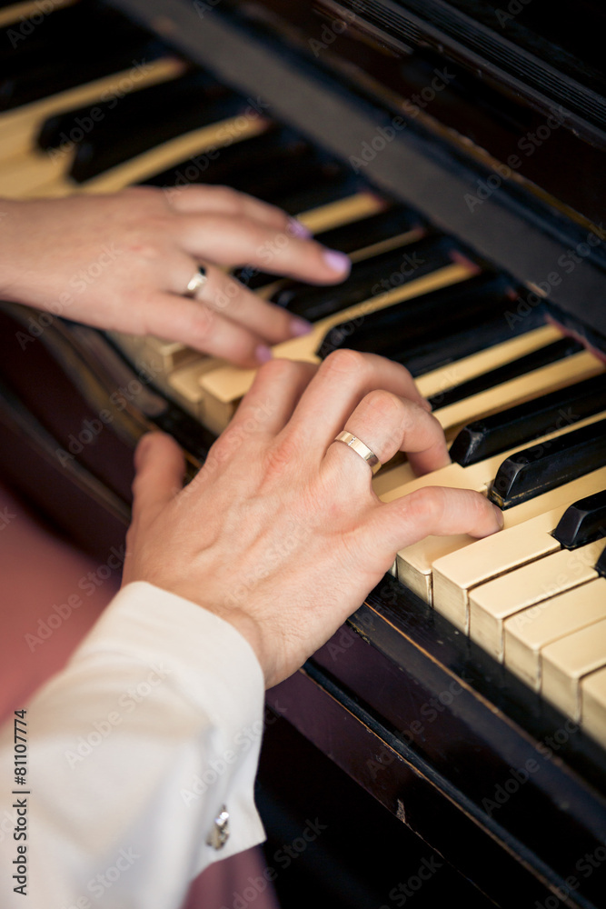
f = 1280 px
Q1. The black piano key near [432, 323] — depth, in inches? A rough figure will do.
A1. 21 in.

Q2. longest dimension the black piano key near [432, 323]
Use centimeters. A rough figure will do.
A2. 9 cm.

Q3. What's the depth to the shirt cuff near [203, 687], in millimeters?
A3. 431 mm.

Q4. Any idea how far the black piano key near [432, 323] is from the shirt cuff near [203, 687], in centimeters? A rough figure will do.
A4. 19 cm.

